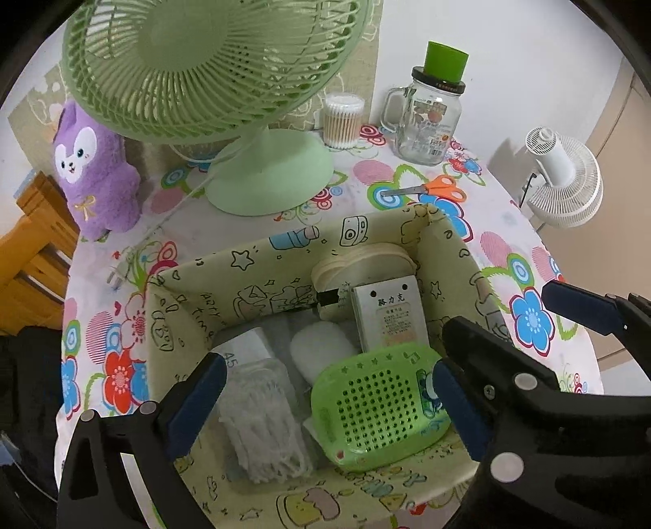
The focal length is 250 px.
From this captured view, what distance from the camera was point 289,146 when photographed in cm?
29.4

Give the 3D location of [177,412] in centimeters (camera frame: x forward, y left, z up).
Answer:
(6.4, 5.0, -4.3)

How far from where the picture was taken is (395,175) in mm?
308

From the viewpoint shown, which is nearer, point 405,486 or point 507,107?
point 405,486

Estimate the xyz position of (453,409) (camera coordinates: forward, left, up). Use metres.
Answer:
(0.075, -0.046, -0.046)

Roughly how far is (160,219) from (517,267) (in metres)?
0.467

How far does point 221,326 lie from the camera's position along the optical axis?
0.601ft

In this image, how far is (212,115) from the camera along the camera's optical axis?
127 millimetres

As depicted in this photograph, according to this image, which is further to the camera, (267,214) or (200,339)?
(267,214)

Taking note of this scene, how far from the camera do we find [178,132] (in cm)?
14.1

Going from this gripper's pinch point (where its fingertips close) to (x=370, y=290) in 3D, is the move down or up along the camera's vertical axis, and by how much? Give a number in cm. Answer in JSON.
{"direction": "up", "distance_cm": 3.1}

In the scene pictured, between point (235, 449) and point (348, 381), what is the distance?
0.306 feet

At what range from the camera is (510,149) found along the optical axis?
0.532m

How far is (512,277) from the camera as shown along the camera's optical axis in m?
0.242

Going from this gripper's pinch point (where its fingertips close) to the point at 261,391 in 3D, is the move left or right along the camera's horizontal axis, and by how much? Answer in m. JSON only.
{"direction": "left", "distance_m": 0.040}

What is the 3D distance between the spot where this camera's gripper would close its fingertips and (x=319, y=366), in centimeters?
5.5

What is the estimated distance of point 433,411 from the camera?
13.2 centimetres

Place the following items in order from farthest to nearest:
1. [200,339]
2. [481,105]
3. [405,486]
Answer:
1. [481,105]
2. [200,339]
3. [405,486]

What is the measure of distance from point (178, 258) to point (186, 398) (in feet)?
0.713

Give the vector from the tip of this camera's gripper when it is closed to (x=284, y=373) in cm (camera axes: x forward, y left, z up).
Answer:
(1.5, 2.7, -2.0)

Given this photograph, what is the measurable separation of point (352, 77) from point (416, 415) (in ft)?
1.432

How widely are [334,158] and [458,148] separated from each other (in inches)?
9.56

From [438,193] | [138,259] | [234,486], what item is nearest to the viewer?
[234,486]

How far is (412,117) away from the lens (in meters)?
0.261

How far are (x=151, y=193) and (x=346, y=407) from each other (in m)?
0.385

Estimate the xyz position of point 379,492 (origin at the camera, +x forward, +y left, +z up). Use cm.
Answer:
(8.9, -2.5, -10.2)

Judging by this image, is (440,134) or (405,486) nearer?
(405,486)
